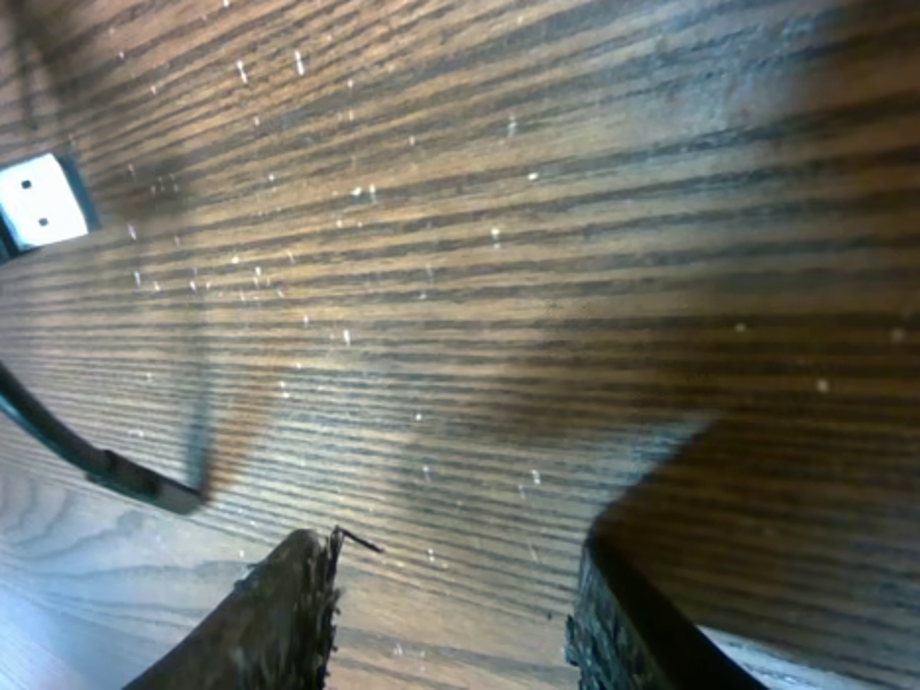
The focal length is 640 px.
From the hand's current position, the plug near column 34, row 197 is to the left.
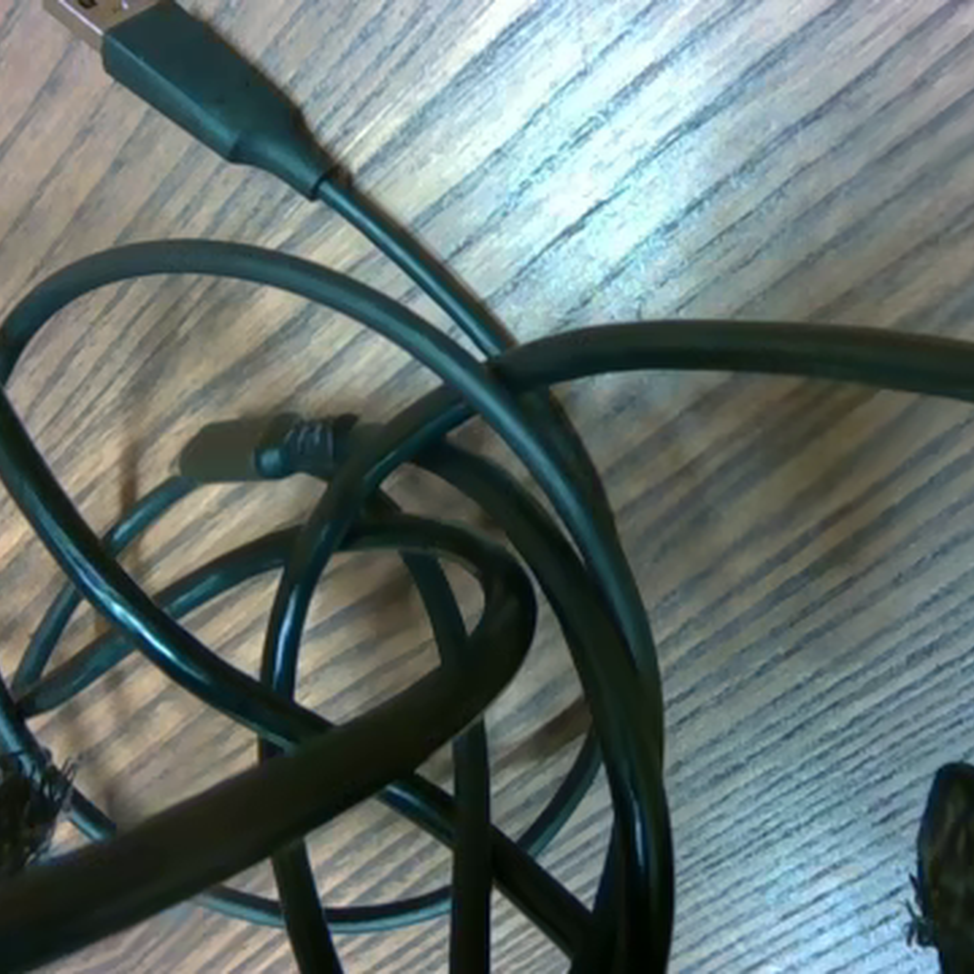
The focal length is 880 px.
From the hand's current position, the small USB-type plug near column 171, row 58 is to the left.
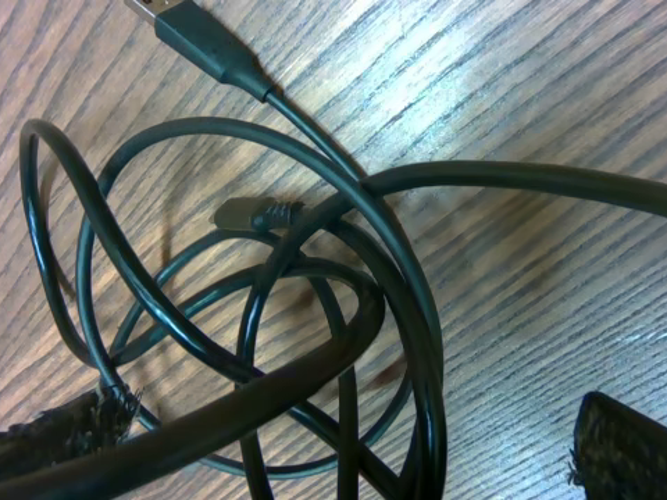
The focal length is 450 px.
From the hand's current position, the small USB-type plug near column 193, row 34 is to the left.
